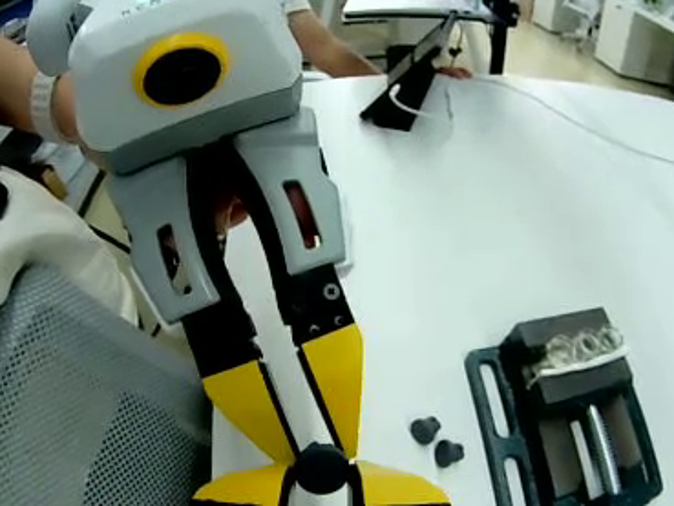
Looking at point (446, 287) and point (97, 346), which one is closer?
point (97, 346)

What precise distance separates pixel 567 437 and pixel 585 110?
0.573 meters

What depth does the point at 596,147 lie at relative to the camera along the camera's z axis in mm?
460

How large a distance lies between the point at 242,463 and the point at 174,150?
0.200m

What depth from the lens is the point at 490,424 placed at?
0.743 feet

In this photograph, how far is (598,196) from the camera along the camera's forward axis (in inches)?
15.18

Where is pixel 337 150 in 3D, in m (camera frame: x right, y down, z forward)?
(0.001, -0.124, 0.456)

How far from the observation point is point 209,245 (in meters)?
0.136

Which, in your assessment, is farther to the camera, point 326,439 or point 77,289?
point 326,439

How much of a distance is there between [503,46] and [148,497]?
101.9 centimetres

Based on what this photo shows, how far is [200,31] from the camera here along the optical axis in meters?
0.083

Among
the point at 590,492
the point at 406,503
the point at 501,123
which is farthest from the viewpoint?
the point at 501,123

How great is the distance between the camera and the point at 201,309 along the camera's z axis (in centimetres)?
12.4

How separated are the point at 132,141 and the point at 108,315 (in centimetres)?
15.4

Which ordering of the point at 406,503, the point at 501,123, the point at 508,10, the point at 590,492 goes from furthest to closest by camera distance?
the point at 508,10 → the point at 501,123 → the point at 590,492 → the point at 406,503

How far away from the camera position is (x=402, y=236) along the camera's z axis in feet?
1.158

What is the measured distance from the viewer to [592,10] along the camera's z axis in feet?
8.610

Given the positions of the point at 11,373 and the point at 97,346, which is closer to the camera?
the point at 11,373

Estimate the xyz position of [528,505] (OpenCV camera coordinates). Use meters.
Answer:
(0.127, 0.158, 0.187)

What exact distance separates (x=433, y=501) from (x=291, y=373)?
0.201 meters

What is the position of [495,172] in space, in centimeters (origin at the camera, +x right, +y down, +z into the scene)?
(18.3, -9.4, 41.5)

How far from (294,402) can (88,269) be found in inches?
6.71

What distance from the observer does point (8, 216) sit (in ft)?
0.522
